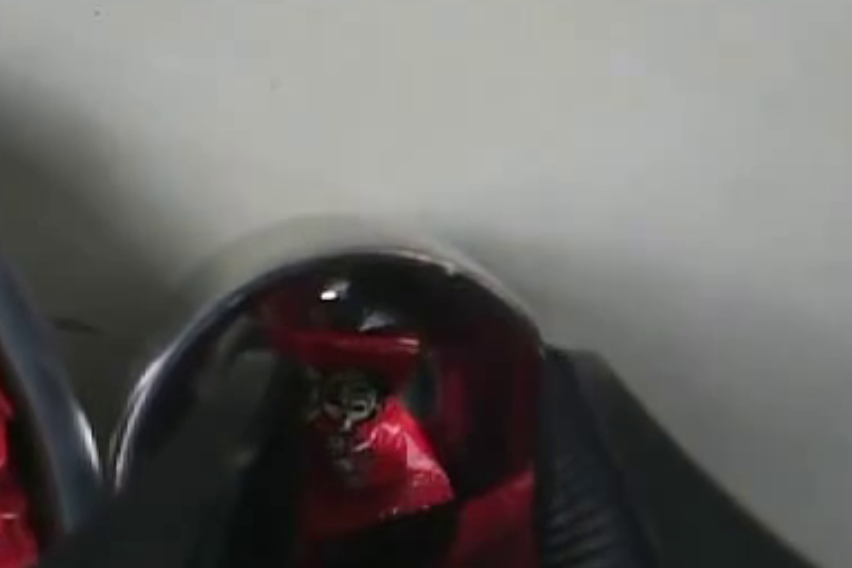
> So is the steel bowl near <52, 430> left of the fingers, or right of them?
left
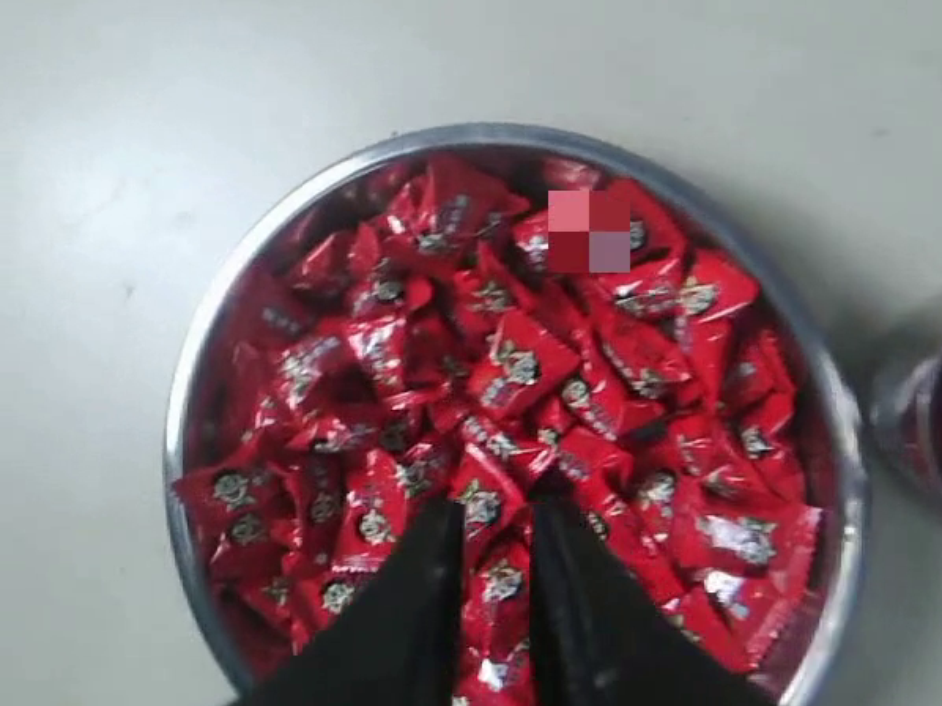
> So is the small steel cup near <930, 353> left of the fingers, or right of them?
right
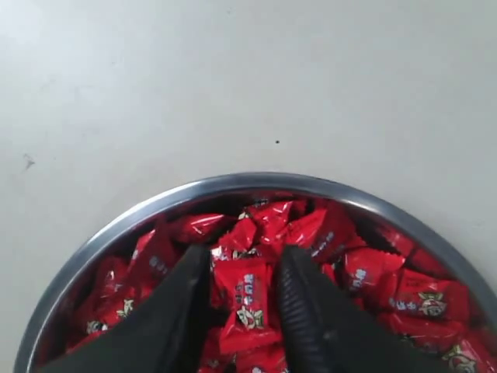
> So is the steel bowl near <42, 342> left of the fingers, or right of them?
left
